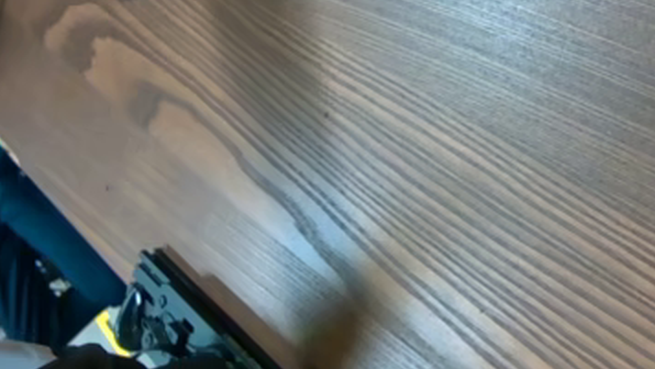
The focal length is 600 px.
<question>How far from the camera would you say the spot at (571, 100) is in cm? No need to be exact.</question>
<answer>31 centimetres</answer>
<question>is the spot at (351, 217) nearer to camera compared to the spot at (490, 256)
(Y/N)</question>
<answer>N</answer>
<question>How far does the camera sit from the spot at (193, 333) in cm? No need to be exact.</question>
<answer>48 centimetres</answer>
